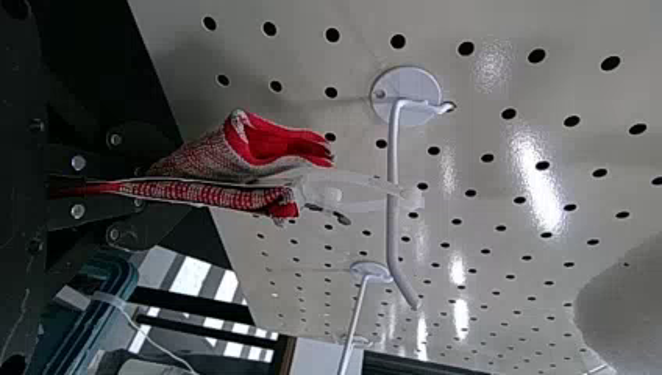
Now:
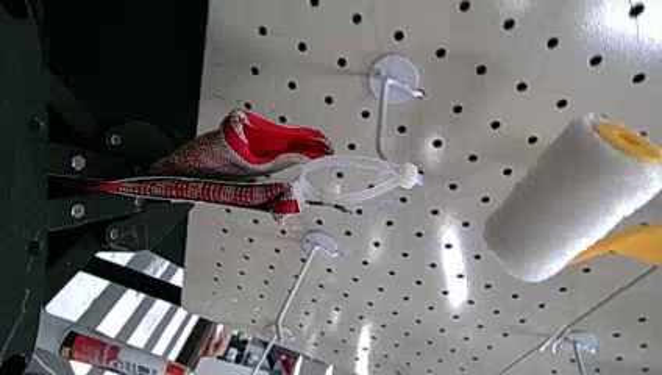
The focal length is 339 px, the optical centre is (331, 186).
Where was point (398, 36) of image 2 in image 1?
[398, 43]
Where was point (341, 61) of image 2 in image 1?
[330, 91]
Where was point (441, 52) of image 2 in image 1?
[466, 47]
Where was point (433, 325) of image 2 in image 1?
[523, 326]
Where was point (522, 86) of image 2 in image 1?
[608, 61]
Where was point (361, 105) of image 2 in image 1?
[372, 135]
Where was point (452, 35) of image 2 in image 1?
[477, 20]
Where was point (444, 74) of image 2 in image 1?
[477, 75]
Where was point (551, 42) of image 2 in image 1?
out of view
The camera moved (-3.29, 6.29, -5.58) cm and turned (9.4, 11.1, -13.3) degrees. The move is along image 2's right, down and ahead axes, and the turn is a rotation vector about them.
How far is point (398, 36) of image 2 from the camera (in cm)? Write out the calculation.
In image 1: (398, 43)
Lens distortion: small
Without the rotation = (398, 43) rotated by (-9.4, -11.1, 13.3) degrees = (353, 117)
Shift in y = 117 - 36 = 81 px
Pixels from centre = 117 - 186 = -69 px
Depth = (focal length * move down - pixels from centre * move ahead) / shift = (339 * 6.29 - (-69) * (-5.58)) / 81 = (2132.31 - 385.02) / 81 = 1747.29 / 81 = 21.6 cm
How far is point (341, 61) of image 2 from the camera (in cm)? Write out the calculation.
In image 1: (330, 91)
Lens distortion: small
Without the rotation = (330, 91) rotated by (-9.4, -11.1, 13.3) degrees = (280, 142)
Shift in y = 142 - 61 = 81 px
Pixels from centre = 142 - 186 = -44 px
Depth = (focal length * move down - pixels from centre * move ahead) / shift = (339 * 6.29 - (-44) * (-5.58)) / 81 = (2132.31 - 245.52) / 81 = 1886.79 / 81 = 23.3 cm
